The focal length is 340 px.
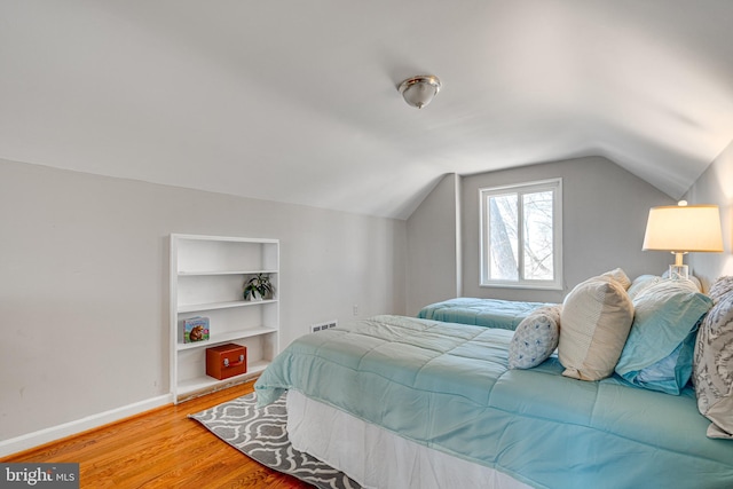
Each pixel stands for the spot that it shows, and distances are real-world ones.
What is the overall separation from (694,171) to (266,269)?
3713 mm

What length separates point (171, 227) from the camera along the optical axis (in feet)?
9.37

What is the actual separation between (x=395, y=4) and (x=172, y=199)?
2.33m

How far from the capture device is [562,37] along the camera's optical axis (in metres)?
1.59

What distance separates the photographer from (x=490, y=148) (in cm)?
356

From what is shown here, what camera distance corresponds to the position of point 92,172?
2439 millimetres

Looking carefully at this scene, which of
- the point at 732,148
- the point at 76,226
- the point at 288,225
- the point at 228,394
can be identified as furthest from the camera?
the point at 288,225

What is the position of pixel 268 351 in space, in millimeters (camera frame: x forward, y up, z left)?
(3598, -1115, 1026)

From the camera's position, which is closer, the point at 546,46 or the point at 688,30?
the point at 688,30

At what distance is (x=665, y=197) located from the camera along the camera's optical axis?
11.6 ft

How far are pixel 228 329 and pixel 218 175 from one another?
1487 millimetres

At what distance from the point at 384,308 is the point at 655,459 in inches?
157

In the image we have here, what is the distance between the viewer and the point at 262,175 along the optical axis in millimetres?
3225

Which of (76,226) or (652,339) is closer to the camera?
(652,339)

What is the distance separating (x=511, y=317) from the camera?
289 cm

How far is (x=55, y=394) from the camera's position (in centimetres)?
226

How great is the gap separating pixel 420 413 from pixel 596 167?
3.69 m

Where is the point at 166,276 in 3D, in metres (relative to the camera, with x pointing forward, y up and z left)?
(2.81, -0.26, 1.64)

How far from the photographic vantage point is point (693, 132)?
196cm

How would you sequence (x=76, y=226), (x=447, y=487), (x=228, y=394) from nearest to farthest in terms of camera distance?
(x=447, y=487) < (x=76, y=226) < (x=228, y=394)

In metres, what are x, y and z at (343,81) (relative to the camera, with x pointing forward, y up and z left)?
(2.14, 1.01, 0.15)

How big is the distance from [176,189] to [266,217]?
0.90 metres
